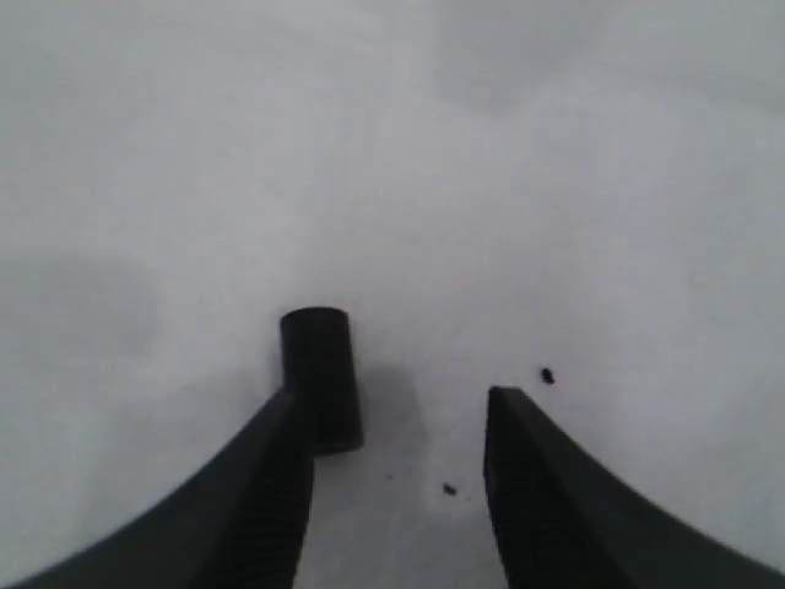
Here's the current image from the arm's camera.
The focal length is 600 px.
How wide should I open the fingers to get around the sleeve? 0.6 inches.
Depth reading at the sleeve? 5.5 inches.
In the real world, how long is the sleeve? 1.4 inches.
